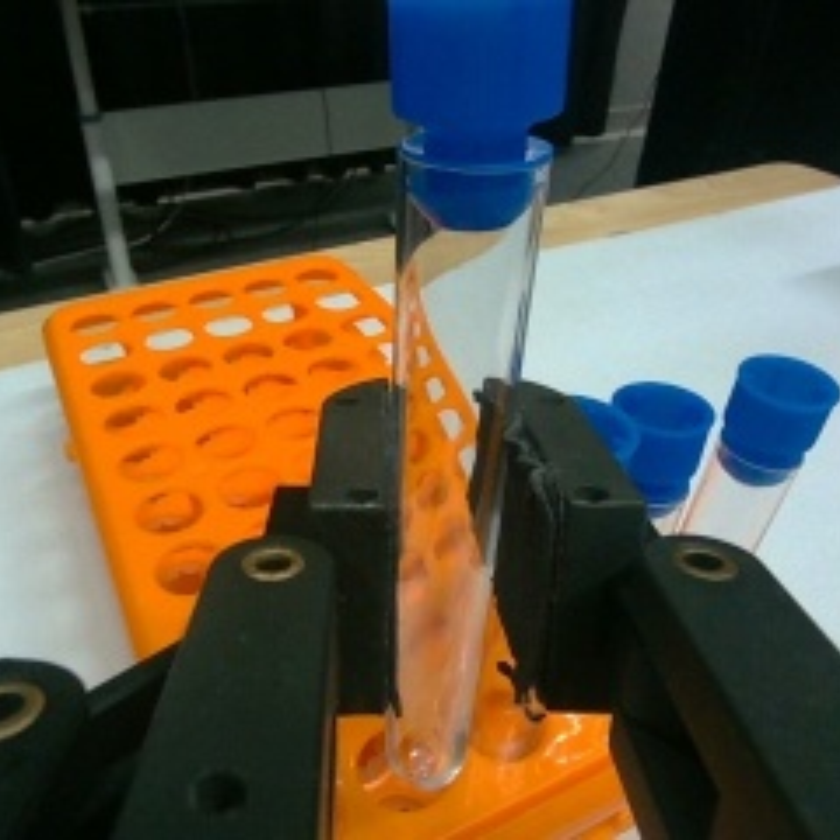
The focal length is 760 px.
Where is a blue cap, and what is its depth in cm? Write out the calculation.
Pixel: (666, 411)
Edge pixels: (657, 382), (682, 498)
Span in pixels = √((682 - 657)² + (498 - 382)²) = 119 px
True span ≈ 2.0 cm
Distance from the camera = focal length × true span / span in pixels = 760 × 2.0 / 119 = 12.8 cm
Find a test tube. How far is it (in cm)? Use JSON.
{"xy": [785, 393], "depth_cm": 12.7}
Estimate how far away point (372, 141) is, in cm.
182.7
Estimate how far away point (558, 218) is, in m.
0.546
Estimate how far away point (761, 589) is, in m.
0.067
